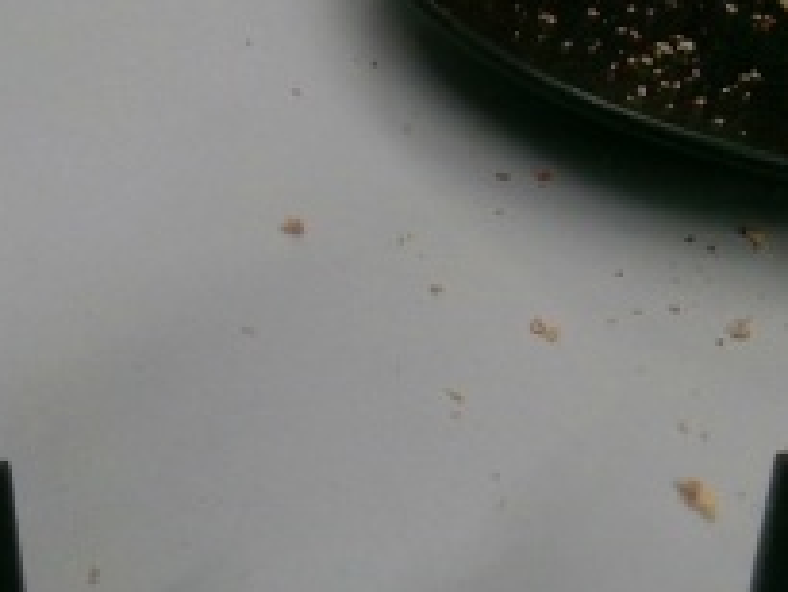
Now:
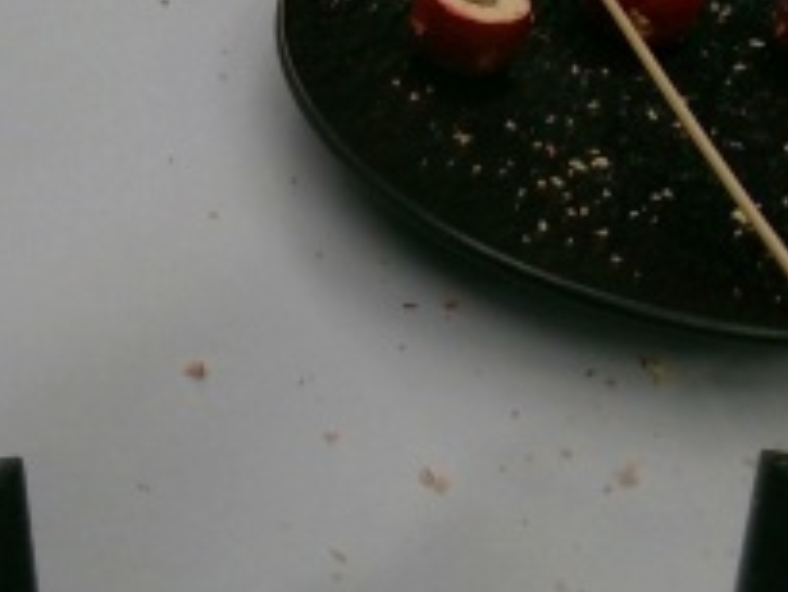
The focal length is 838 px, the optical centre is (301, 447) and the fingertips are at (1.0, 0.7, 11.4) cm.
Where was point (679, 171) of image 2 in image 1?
[765, 57]
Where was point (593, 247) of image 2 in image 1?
[694, 112]
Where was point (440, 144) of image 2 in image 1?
[527, 21]
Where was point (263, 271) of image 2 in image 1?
[351, 143]
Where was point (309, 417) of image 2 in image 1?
[412, 271]
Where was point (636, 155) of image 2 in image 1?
[719, 42]
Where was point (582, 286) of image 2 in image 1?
[695, 133]
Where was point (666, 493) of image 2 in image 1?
[779, 346]
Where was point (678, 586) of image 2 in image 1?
out of view
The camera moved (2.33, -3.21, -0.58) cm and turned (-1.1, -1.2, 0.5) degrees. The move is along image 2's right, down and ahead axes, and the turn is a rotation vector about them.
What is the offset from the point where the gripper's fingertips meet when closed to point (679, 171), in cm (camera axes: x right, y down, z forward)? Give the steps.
Match in image 1: (765, 57)
Lens distortion: small
Corrected for the turn = (765, 57) rotated by (1.1, 1.2, -0.5) degrees = (789, 28)
Parallax in y = 28 − 171 = -143 px
Pixels from centre = 28 − 447 = -419 px
Depth = (focal length × move down − pixels from centre × move ahead) ÷ parallax = (838 × (-3.21) − (-419) × (-0.58)) ÷ (-143) = (-2689.98 − 243.02) ÷ (-143) = -2933 ÷ (-143) = 20.5 cm
Right of the camera = (x − centre x) × depth ÷ focal length = (679 − 301) × 20.5 ÷ 838 = 9.2 cm
Down from the camera = (y − centre y) × depth ÷ focal length = (171 − 447) × 20.5 ÷ 838 = -6.8 cm
From the fingertips = (right, down, depth) − fingertips = (9.2, -6.8, 20.5) − (1.0, 0.7, 11.4) = (8.2, -7.5, 9.1) cm
Between the fingers? no
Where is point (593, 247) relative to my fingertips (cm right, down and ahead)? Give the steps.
Match in image 1: (694, 112)
Lens distortion: small
Corrected for the turn = (694, 112) rotated by (1.1, 1.2, -0.5) degrees = (716, 86)
Parallax in y = 86 − 247 = -161 px
Pixels from centre = 86 − 447 = -361 px
Depth = (focal length × move down − pixels from centre × move ahead) ÷ parallax = (838 × (-3.21) − (-361) × (-0.58)) ÷ (-161) = (-2689.98 − 209.38) ÷ (-161) = -2899.36 ÷ (-161) = 18.0 cm
Right of the camera = (x − centre x) × depth ÷ focal length = (593 − 301) × 18.0 ÷ 838 = 6.3 cm
Down from the camera = (y − centre y) × depth ÷ focal length = (247 − 447) × 18.0 ÷ 838 = -4.3 cm
From the fingertips = (right, down, depth) − fingertips = (6.3, -4.3, 18.0) − (1.0, 0.7, 11.4) = (5.3, -5.0, 6.6) cm
Between the fingers? no
